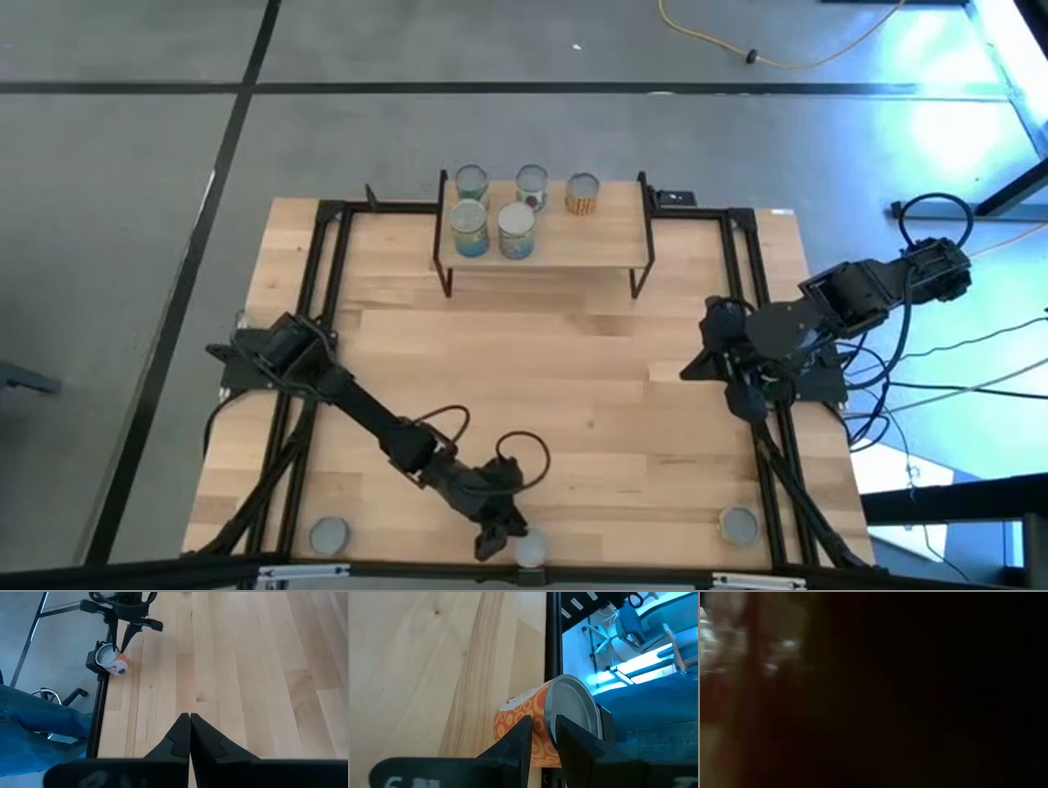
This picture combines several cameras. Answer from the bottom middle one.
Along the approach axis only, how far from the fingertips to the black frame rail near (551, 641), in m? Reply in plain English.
Projected onto the approach axis, the distance from the fingertips to the black frame rail near (551, 641) comes to 0.14 meters.
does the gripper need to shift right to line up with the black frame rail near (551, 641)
yes
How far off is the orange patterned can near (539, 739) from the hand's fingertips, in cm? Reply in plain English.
The orange patterned can near (539, 739) lies roughly 1 centimeter from the fingertips.
